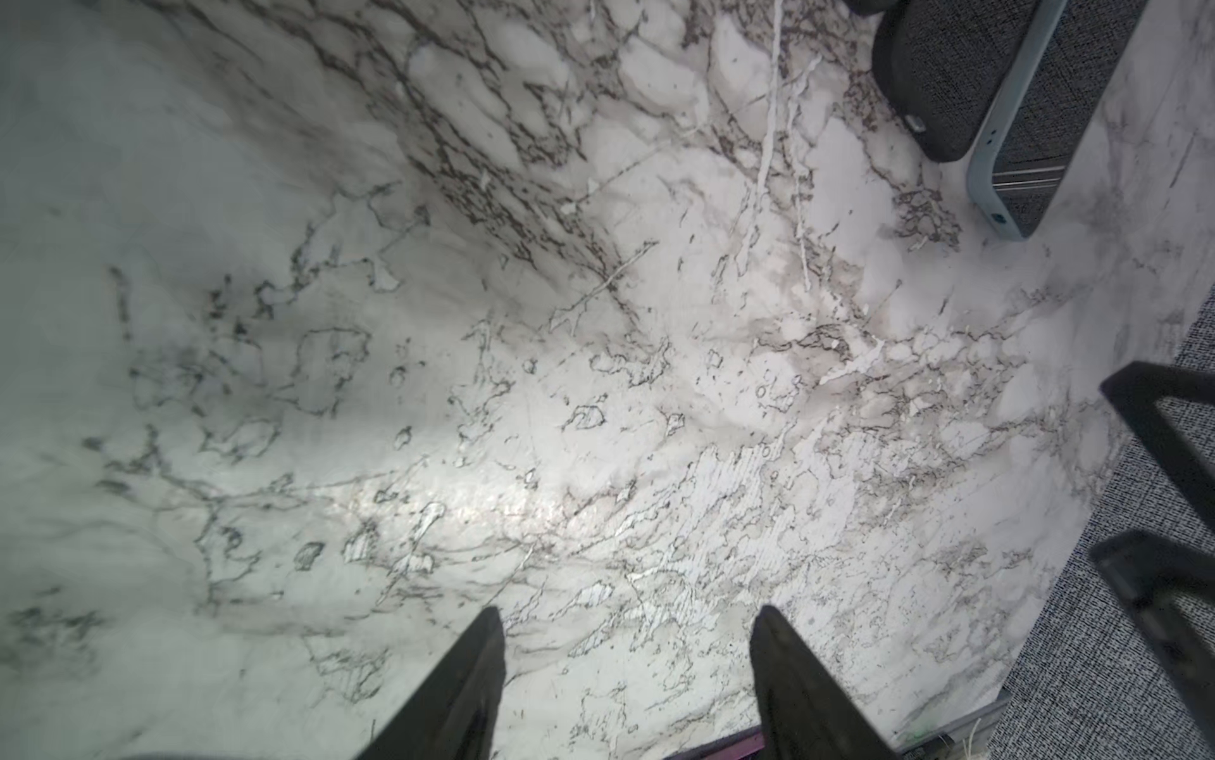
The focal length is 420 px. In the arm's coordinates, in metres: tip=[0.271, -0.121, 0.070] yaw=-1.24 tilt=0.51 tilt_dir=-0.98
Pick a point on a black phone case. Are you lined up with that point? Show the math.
Black phone case: at (947, 45)
Spot straight below the gripper: (529, 487)
Gap right in the picture ≈ 0.177 m
Gap up in the picture ≈ 0.144 m
Picture right, in the arm's axes = (cos(yaw), sin(yaw)) = (cos(-1.24), sin(-1.24)) = (0.325, -0.946)
Picture up, in the arm's axes = (-sin(yaw), cos(yaw)) = (0.946, 0.325)
Move = gap right × picture right + gap up × picture up = 0.177 × (0.325, -0.946) + 0.144 × (0.946, 0.325) = (0.194, -0.121) m
Target = tip + move = (0.271, -0.121) + (0.194, -0.121) = (0.465, -0.242) m
Distance to move = √(0.194² + (-0.121)²) = 0.229 m
Lined up (within 0.02 m)? 0.229 ≥ 0.02, so no
